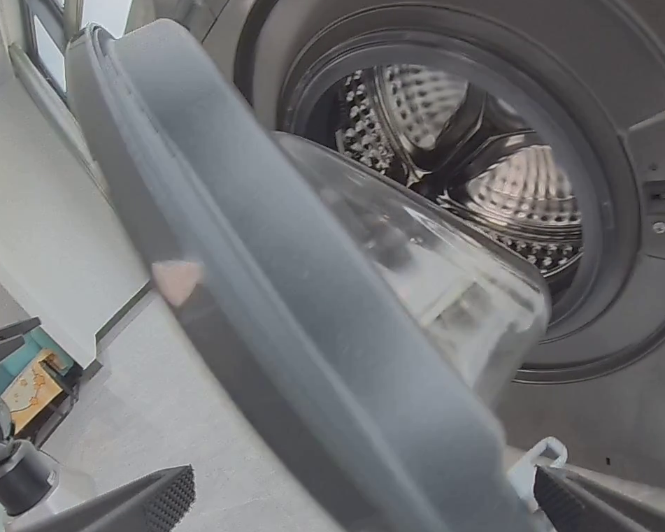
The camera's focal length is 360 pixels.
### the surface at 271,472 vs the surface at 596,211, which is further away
The surface at 271,472

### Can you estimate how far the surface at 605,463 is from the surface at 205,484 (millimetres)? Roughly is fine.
About 972 millimetres

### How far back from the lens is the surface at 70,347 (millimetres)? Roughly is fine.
About 2193 millimetres

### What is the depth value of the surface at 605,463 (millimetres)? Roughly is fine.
About 370 millimetres

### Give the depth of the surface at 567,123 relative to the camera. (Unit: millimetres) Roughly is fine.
About 181 millimetres

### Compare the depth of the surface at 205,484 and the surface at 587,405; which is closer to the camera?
The surface at 587,405

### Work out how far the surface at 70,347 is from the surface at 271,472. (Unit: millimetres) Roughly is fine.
About 2178 millimetres

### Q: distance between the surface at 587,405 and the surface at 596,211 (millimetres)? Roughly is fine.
About 249 millimetres

